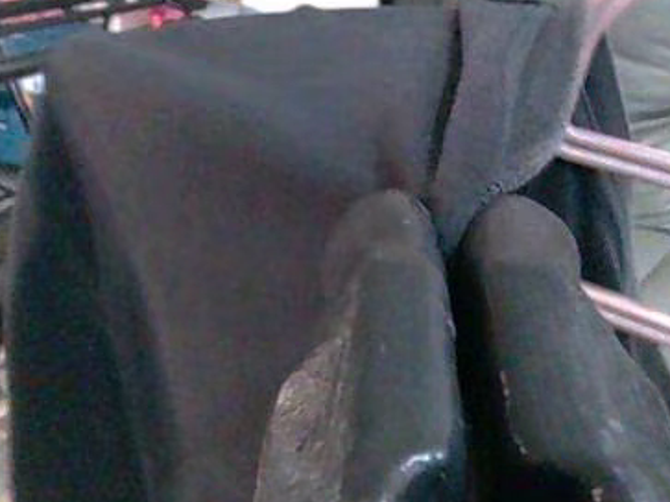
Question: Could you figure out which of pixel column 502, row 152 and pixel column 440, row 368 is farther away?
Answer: Pixel column 502, row 152.

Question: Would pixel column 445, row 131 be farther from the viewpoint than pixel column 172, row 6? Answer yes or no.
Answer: No.

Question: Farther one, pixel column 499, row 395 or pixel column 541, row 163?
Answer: Pixel column 541, row 163.

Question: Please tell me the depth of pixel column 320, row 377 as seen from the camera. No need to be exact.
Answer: Roughly 7 cm.

